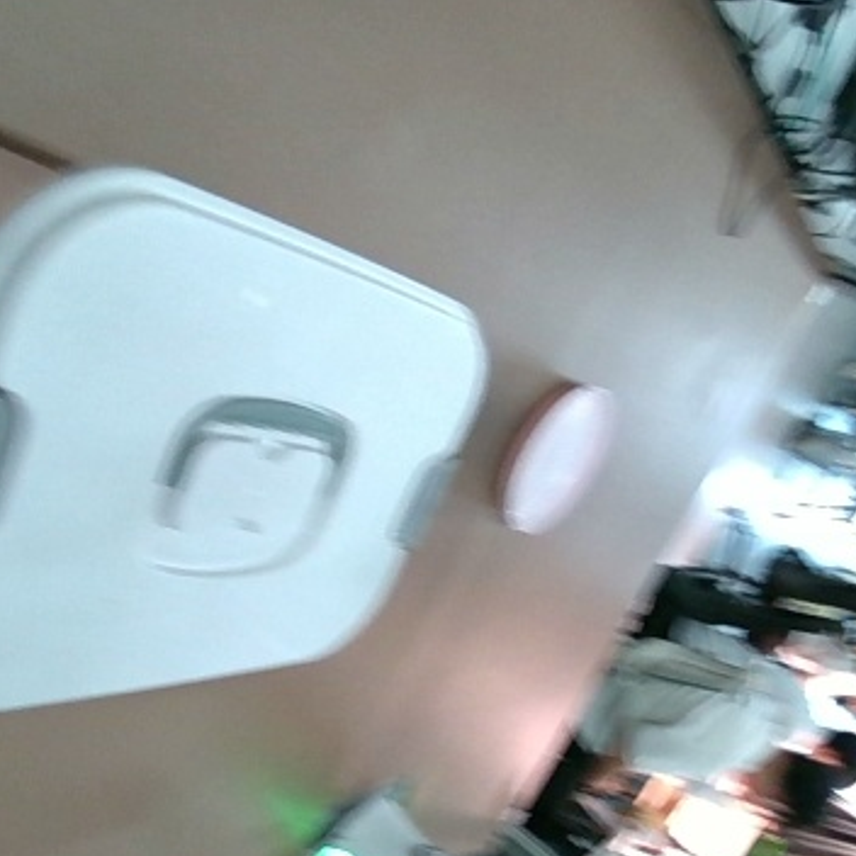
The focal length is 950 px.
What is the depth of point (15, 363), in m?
0.322
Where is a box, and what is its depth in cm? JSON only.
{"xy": [156, 465], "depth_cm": 39.3}
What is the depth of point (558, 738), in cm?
179.0
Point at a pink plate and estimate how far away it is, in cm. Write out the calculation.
Pixel: (558, 451)
Endpoints: (516, 532), (590, 384)
Size in the image = √((590 − 516)² + (532 − 384)²) = 165 px
Physical size ≈ 18.5 cm
Depth = focal length × physical size / size in the image = 950 × 18.5 / 165 = 106.5 cm
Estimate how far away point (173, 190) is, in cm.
34.1
